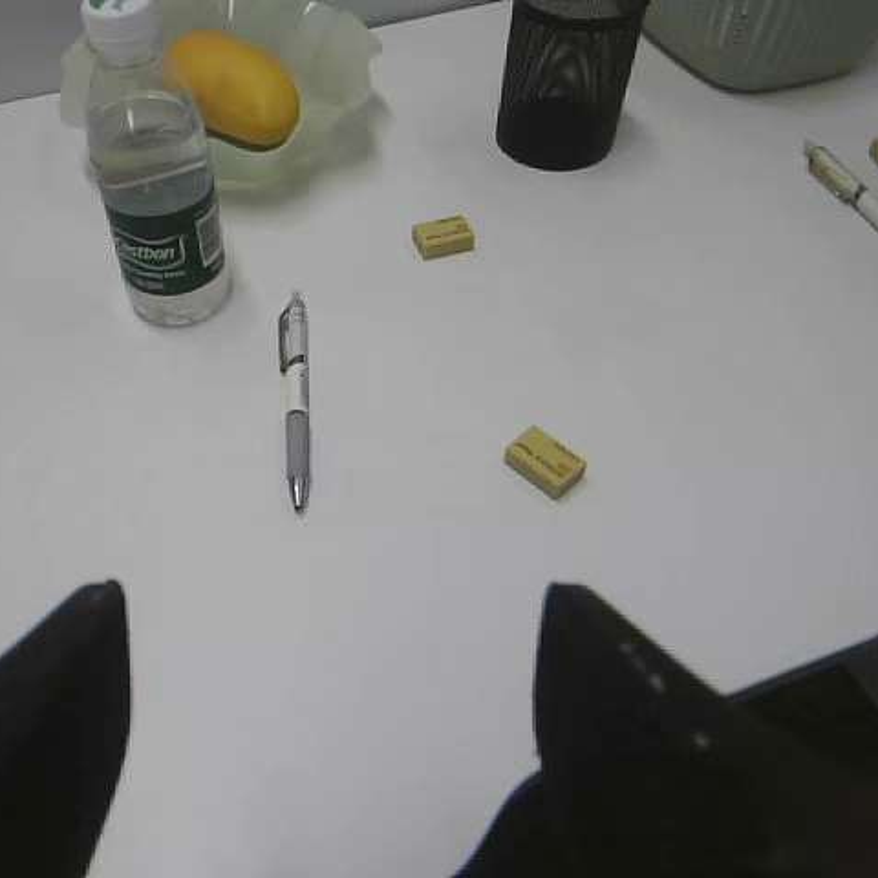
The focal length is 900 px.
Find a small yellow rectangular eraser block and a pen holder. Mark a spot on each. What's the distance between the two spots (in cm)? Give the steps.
Small yellow rectangular eraser block: pixel (555, 467), depth ~ 42.1 cm
Pen holder: pixel (571, 46), depth ~ 53.0 cm
Gap across the image ~ 24.2 cm
Depth gap = 53.0 - 42.1 = 10.9 cm
Distance = sqrt(gap across the image**2 + depth gap**2) = sqrt(24.2**2 + 10.9**2) = 26.5 cm
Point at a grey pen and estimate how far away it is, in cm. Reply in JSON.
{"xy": [295, 324], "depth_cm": 49.2}
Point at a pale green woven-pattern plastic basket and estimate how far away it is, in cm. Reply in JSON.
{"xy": [741, 44], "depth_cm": 61.6}
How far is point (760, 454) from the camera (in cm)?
43.5
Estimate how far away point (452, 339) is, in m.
0.494
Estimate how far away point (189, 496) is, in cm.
43.1
